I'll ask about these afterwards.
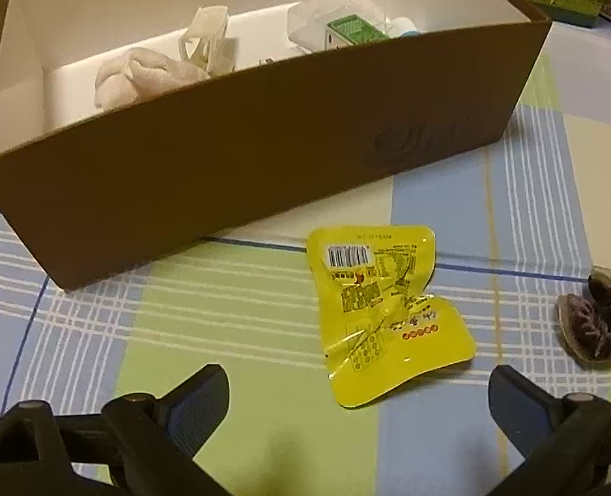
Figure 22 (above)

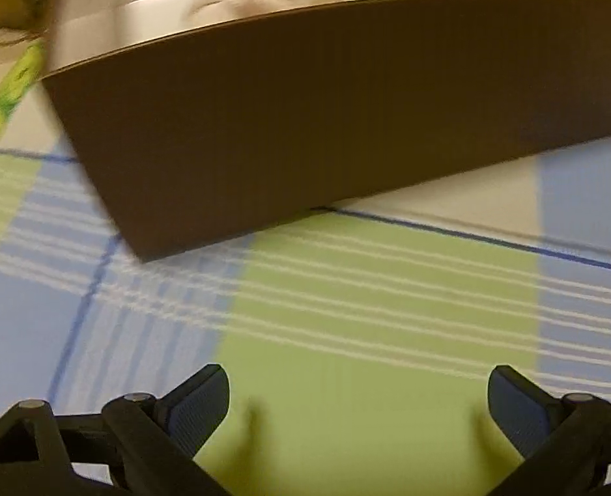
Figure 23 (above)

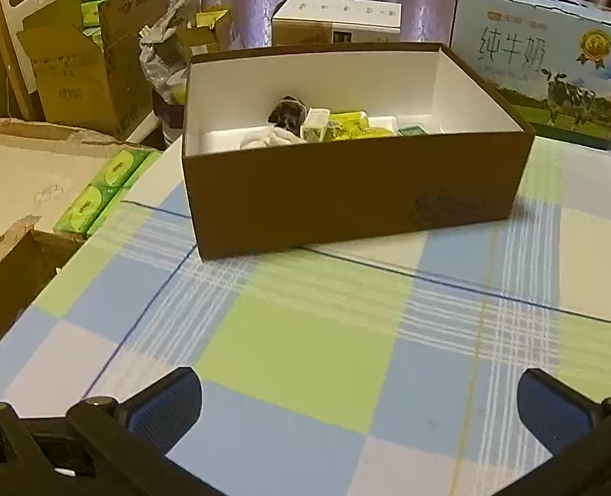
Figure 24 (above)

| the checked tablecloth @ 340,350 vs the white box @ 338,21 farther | white box |
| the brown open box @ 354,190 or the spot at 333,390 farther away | brown open box @ 354,190 |
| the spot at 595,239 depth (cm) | 48.9 |
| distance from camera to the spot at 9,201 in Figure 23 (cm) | 25.5 |
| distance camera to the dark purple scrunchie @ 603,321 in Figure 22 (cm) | 24.9 |
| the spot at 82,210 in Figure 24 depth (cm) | 82.1 |
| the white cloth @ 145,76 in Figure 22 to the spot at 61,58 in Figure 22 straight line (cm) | 16.5 |
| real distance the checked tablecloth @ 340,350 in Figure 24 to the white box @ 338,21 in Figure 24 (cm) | 45.5 |
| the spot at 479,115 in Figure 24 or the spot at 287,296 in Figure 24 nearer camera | spot at 287,296 in Figure 24 |
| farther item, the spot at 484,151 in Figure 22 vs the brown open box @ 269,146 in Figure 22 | spot at 484,151 in Figure 22 |
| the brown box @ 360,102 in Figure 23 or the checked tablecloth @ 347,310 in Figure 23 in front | brown box |
